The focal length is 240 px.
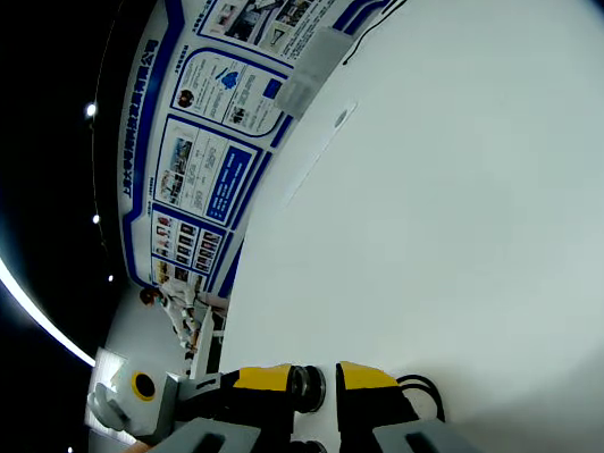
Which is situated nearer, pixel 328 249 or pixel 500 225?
pixel 500 225

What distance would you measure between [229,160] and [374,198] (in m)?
2.309

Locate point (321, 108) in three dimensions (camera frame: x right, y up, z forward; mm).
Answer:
(54, 351, 649)

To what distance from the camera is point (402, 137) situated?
0.205 meters

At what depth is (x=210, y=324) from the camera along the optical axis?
5.987 ft

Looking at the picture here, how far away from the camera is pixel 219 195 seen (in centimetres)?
255.5

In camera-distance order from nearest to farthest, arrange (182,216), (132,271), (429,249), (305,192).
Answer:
(429,249) < (305,192) < (182,216) < (132,271)

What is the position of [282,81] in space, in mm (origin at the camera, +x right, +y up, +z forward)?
(-183, 1244, 1777)

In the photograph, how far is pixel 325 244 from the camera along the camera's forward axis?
0.271 meters

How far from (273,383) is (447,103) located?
0.741 ft

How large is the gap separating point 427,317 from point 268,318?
0.293m

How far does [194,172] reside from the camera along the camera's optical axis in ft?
7.686

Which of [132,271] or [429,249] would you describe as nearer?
[429,249]

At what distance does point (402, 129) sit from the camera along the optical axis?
209mm

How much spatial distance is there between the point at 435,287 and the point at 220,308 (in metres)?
2.249

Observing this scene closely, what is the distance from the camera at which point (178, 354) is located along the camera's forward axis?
3084 millimetres

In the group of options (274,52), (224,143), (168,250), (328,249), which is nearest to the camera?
(328,249)

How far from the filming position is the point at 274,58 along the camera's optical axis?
1.633m

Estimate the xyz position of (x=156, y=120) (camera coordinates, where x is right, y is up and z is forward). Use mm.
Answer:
(-1457, 1090, 1916)

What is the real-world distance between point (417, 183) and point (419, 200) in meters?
0.017

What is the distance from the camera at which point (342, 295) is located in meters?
0.198

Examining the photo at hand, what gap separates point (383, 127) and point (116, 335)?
4516 millimetres

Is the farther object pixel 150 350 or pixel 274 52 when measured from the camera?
pixel 150 350
